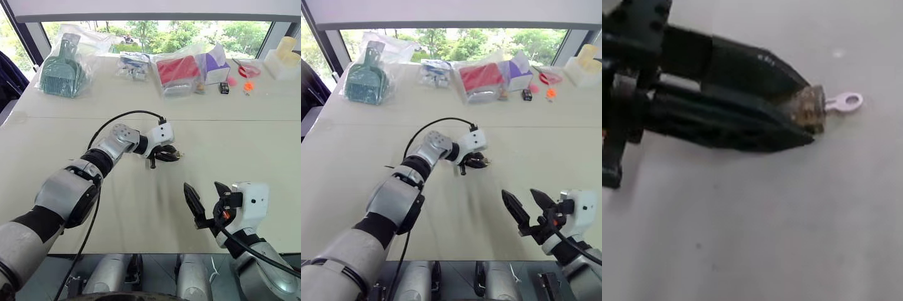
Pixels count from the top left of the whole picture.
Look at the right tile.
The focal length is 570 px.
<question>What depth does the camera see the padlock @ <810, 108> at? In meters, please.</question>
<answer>Looks like 0.237 m.</answer>
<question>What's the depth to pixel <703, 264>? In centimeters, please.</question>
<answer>It's about 20.7 cm away.</answer>
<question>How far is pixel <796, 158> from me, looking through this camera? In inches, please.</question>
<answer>Somewhere near 9.1 in.</answer>
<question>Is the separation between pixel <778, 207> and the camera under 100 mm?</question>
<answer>No</answer>
